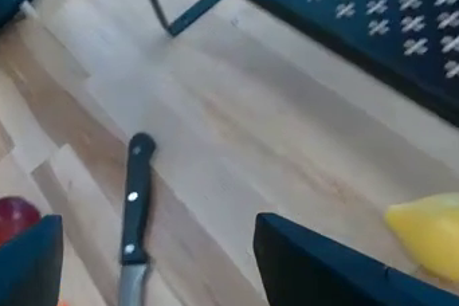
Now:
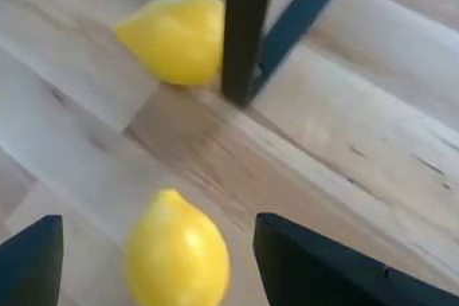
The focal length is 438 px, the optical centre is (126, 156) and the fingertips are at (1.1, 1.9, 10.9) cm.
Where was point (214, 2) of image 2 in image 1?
out of view
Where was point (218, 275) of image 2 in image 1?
out of view
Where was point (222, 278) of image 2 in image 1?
out of view
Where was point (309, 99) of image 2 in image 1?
out of view
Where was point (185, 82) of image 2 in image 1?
[454, 277]
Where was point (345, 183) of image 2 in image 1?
out of view
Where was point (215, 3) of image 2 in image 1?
out of view
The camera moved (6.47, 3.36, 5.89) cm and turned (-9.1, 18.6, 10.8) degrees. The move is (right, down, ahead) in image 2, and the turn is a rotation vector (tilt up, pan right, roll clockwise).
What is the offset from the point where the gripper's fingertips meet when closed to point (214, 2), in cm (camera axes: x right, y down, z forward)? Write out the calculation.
Match in image 1: out of view, so can't triangulate
Depth by eye: about 19.7 cm
Right of the camera = (x - centre x) * depth / focal length = (214 - 126) * 19.7 / 438 = 4.0 cm
Down from the camera = (y - centre y) * depth / focal length = (2 - 156) * 19.7 / 438 = -6.9 cm
Offset = (right, down, depth) - fingertips = (4.0, -6.9, 19.7) - (1.1, 1.9, 10.9) = (2.9, -8.8, 8.8) cm
Between the fingers? no
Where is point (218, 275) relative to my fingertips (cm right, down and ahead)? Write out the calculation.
Match in image 1: out of view, so can't triangulate
Depth by eye: about 17.2 cm
Right of the camera = (x - centre x) * depth / focal length = (218 - 126) * 17.2 / 438 = 3.6 cm
Down from the camera = (y - centre y) * depth / focal length = (275 - 156) * 17.2 / 438 = 4.7 cm
Offset = (right, down, depth) - fingertips = (3.6, 4.7, 17.2) - (1.1, 1.9, 10.9) = (2.5, 2.8, 6.3) cm
Between the fingers? no
